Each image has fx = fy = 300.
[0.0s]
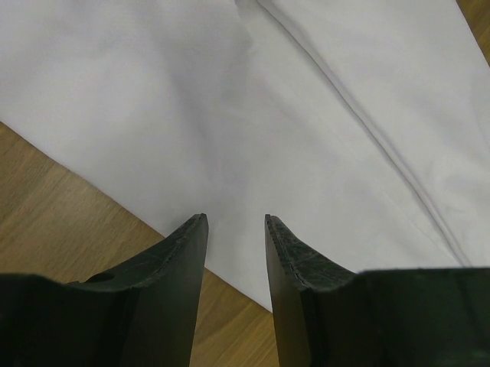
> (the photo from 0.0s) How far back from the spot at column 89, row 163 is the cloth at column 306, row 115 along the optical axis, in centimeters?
2.5
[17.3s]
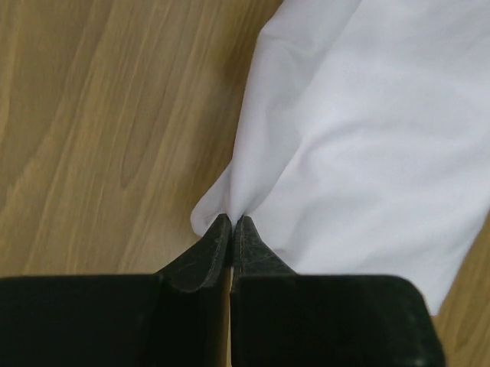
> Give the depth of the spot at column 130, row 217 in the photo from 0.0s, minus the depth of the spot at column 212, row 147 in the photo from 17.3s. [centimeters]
-3.2
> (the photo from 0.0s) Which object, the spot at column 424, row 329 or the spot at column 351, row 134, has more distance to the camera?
spot at column 351, row 134
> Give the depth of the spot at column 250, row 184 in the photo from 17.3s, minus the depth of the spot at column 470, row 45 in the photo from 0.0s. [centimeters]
-3.8
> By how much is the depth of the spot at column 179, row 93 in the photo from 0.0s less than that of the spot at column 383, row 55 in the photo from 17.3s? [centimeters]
3.5
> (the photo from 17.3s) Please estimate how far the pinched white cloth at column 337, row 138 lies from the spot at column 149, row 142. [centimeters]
12.5
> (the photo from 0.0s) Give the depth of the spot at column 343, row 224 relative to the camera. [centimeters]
20.9
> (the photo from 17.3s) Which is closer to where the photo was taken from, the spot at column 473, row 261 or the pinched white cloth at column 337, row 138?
pinched white cloth at column 337, row 138
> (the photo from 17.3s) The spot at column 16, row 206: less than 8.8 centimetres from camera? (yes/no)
No.
